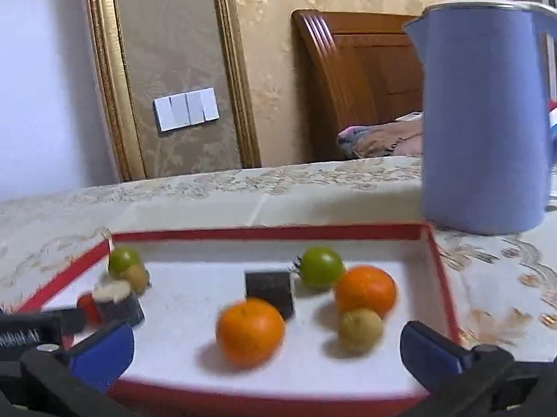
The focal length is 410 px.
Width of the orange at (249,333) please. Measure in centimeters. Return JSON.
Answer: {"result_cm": 4.2}
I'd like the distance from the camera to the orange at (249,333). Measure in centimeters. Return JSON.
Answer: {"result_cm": 23.3}
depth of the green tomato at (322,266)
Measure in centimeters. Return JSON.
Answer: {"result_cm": 30.1}
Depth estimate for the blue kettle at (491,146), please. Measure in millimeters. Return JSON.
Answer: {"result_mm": 337}
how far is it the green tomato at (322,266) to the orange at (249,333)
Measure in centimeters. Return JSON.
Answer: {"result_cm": 9.1}
